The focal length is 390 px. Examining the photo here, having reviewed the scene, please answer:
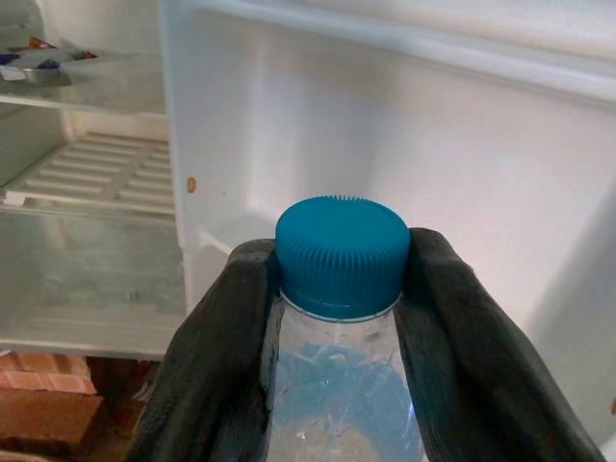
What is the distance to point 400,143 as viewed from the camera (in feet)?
0.88

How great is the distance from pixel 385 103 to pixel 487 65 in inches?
3.03

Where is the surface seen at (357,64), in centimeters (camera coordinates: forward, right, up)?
(25.5, 3.2, 10.7)

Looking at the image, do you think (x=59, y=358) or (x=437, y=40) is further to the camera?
(x=59, y=358)

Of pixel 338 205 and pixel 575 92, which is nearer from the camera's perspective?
pixel 338 205

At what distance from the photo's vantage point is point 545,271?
243 mm

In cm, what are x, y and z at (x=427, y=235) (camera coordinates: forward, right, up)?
(8.5, 2.6, -0.2)

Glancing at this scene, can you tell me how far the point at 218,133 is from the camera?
325 mm

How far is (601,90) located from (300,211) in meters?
0.16

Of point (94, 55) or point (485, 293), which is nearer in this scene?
point (485, 293)

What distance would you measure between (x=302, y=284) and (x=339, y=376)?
2.9cm

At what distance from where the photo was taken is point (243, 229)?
35.7cm

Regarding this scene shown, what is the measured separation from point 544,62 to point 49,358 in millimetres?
868

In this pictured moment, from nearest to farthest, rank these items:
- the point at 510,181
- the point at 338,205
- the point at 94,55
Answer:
the point at 338,205 → the point at 510,181 → the point at 94,55

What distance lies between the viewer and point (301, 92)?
0.970 feet

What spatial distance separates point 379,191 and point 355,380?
0.701 ft

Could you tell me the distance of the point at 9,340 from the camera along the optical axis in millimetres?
671

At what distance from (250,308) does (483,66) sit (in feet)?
0.60

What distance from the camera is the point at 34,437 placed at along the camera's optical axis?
2.332 ft

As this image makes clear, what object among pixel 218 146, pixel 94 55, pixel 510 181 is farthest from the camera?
pixel 94 55

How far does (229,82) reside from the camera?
307 millimetres

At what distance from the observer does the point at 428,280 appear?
0.234 ft

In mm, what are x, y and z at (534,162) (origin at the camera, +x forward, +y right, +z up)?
(219, 128, 37)
